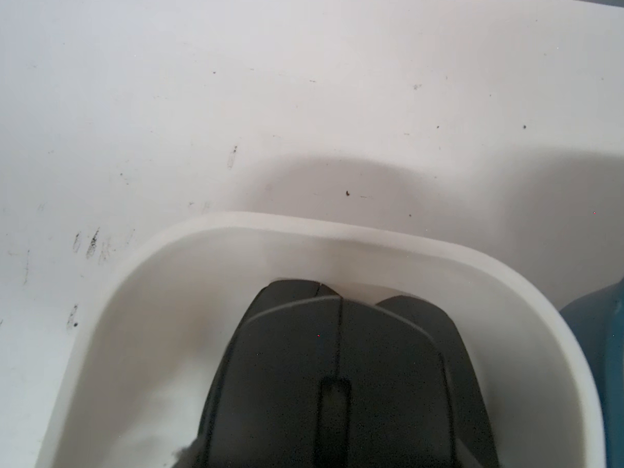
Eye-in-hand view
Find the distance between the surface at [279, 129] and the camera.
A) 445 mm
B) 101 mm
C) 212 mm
C
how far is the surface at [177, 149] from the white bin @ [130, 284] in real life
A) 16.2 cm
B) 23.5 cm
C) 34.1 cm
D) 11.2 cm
D
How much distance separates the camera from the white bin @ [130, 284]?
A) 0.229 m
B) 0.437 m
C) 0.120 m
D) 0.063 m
C
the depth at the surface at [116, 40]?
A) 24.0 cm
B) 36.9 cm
A
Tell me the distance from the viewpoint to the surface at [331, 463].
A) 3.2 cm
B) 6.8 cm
B
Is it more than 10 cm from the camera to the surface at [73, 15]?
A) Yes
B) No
A
